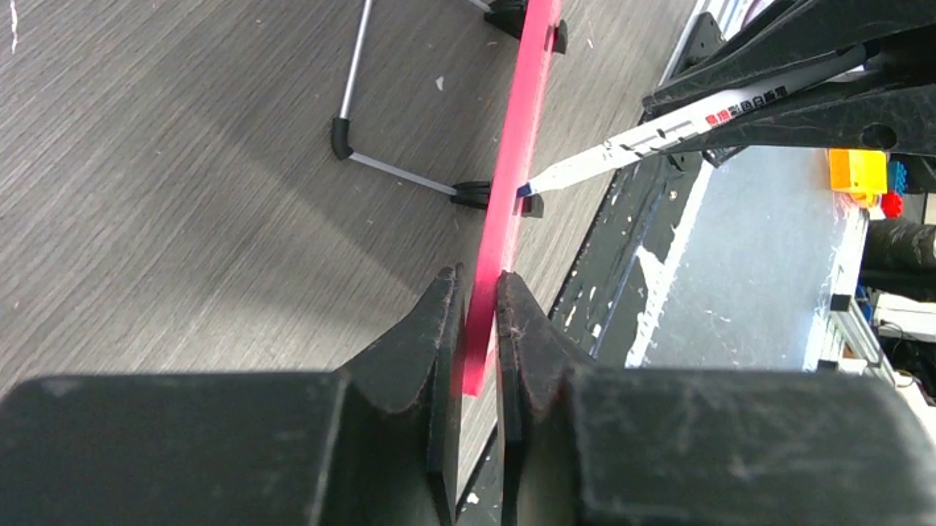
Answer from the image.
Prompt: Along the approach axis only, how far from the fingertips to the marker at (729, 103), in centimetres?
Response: 6.4 cm

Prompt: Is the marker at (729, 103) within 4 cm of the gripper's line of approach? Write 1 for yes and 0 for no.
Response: 0

